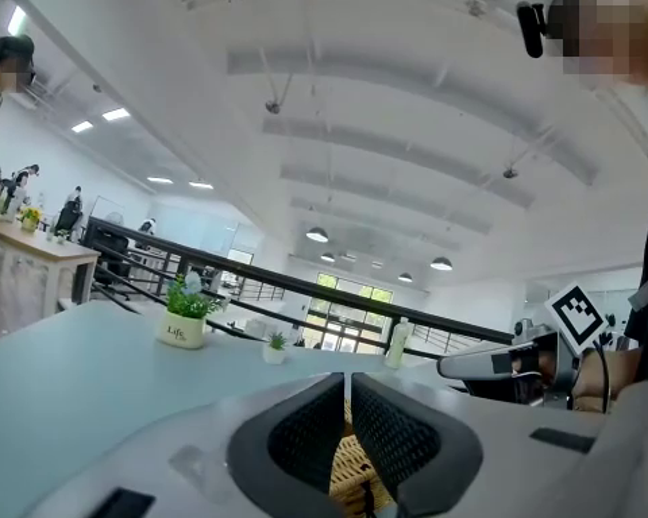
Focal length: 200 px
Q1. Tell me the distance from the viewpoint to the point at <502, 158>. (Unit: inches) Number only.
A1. 92.7

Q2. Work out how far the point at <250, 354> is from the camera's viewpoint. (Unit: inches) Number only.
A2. 21.1

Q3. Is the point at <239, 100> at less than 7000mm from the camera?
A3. Yes

